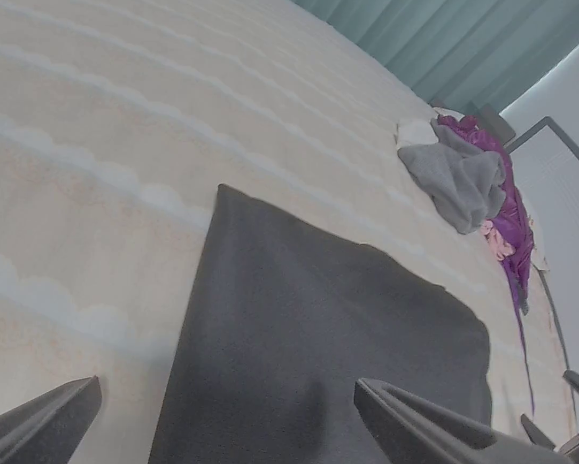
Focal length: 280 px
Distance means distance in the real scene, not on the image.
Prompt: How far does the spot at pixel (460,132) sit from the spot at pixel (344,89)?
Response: around 25.6 centimeters

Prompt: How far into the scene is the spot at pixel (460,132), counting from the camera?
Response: around 51.6 centimeters

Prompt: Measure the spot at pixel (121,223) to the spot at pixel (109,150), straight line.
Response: around 5.3 centimeters

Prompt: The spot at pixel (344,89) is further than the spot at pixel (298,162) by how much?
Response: around 22.5 centimeters

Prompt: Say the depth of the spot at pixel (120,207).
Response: around 12.5 centimeters

